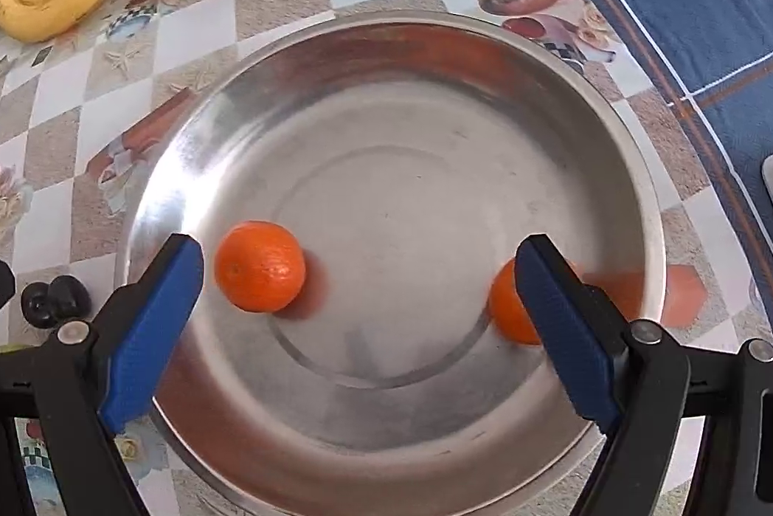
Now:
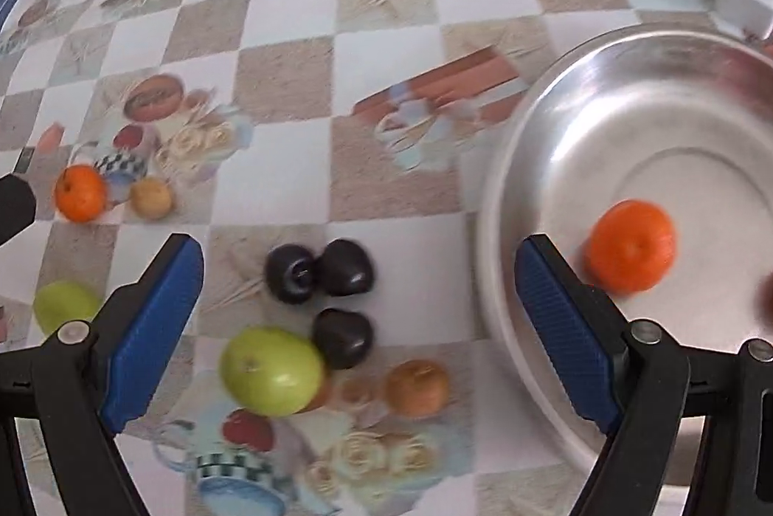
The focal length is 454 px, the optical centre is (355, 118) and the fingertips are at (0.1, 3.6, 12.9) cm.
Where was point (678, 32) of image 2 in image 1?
[340, 26]
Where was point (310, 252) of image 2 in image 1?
[45, 288]
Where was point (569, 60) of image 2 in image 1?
[217, 86]
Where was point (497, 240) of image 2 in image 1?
[128, 270]
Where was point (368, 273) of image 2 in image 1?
[80, 300]
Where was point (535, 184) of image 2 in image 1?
[185, 215]
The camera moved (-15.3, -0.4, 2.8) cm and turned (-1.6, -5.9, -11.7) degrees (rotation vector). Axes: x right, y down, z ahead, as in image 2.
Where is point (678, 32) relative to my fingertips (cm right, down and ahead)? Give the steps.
Match in image 1: (340, 26)
Lens distortion: too large to triangulate
Depth ≈ 19.8 cm
Right of the camera ≈ 17.6 cm
Down from the camera ≈ -4.7 cm
From the fingertips = (right, down, depth) - fingertips = (17.6, -4.7, 19.8) - (0.1, 3.6, 12.9) = (17.5, -8.3, 6.9) cm
Would closing now pinch that exact spot? no
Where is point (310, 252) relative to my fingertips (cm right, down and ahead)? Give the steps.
Match in image 1: (45, 288)
Lens distortion: too large to triangulate
Depth ≈ 19.4 cm
Right of the camera ≈ -2.0 cm
Down from the camera ≈ 5.9 cm
From the fingertips = (right, down, depth) - fingertips = (-2.0, 5.9, 19.4) - (0.1, 3.6, 12.9) = (-2.1, 2.3, 6.5) cm
Would closing now pinch that exact spot? no
